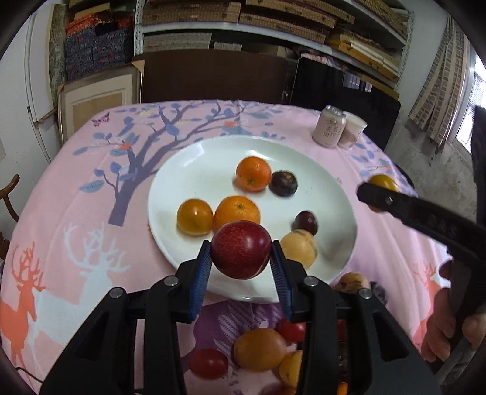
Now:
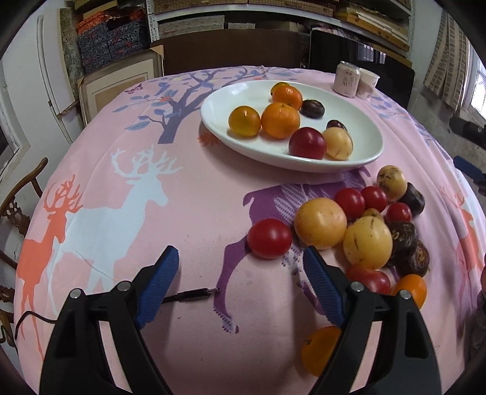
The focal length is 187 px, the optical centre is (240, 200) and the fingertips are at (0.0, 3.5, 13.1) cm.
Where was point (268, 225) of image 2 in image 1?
[207, 354]
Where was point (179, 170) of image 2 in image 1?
[127, 270]
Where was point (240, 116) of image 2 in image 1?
[188, 215]
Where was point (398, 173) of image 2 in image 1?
[360, 286]
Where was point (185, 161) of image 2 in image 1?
[133, 257]
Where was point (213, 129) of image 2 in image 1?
[153, 227]
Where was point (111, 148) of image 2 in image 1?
[64, 217]
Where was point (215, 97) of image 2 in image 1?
[164, 171]
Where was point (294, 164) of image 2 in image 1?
[240, 292]
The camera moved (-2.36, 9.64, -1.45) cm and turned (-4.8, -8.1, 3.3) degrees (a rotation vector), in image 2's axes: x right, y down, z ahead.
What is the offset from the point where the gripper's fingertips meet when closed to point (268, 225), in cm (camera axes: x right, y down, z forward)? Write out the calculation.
Match in image 1: (207, 354)
Lens distortion: too large to triangulate
Estimated depth ≈ 12.9 cm
Right of the camera = (x - centre x) * depth / focal length = (268 - 240) * 12.9 / 187 = 1.9 cm
Down from the camera = (y - centre y) * depth / focal length = (225 - 200) * 12.9 / 187 = 1.7 cm
From the fingertips = (right, down, depth) - fingertips = (1.9, 1.7, 12.9) - (0.0, 3.5, 13.1) = (1.9, -1.8, -0.2) cm
Between the fingers? maybe
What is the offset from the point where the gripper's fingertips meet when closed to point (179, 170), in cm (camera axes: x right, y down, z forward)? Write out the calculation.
Match in image 1: (127, 270)
Lens distortion: too large to triangulate
Estimated depth ≈ 19.4 cm
Right of the camera ≈ -6.6 cm
Down from the camera ≈ -3.2 cm
From the fingertips = (right, down, depth) - fingertips = (-6.6, -3.2, 19.4) - (0.0, 3.5, 13.1) = (-6.6, -6.7, 6.3) cm
Between the fingers? no
